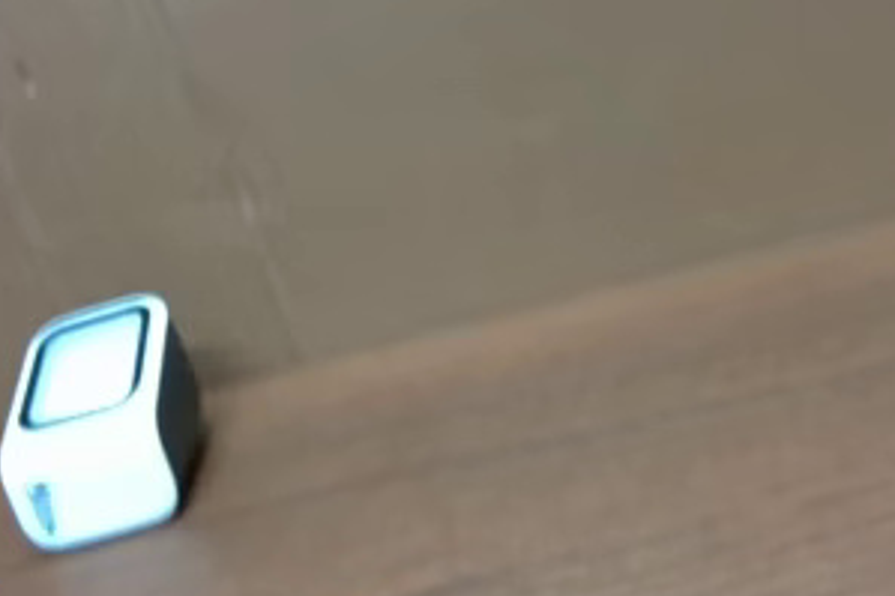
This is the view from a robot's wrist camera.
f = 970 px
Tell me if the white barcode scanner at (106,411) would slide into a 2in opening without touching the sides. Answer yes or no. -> No
